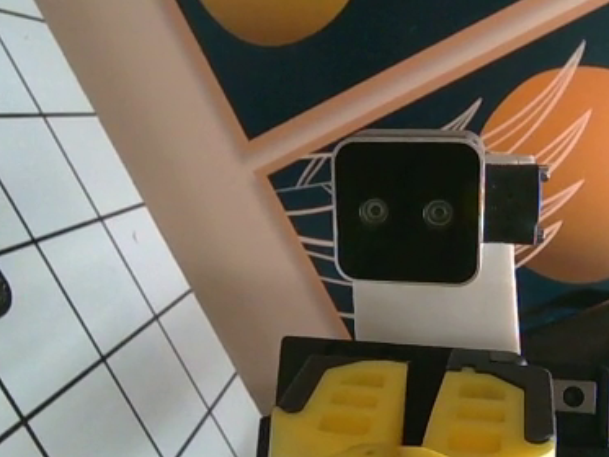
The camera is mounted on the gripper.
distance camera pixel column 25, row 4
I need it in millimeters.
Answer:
That's 645 mm.
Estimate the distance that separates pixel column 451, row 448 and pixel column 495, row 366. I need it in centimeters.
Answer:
Around 4.4 cm, point to point.
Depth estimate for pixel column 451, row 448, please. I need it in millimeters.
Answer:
Pixel column 451, row 448 sits about 123 mm away.
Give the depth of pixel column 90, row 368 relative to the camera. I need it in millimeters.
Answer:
About 483 mm.
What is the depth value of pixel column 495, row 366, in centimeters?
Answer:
It's roughly 16.1 cm from the lens.
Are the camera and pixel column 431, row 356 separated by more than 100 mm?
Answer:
Yes.
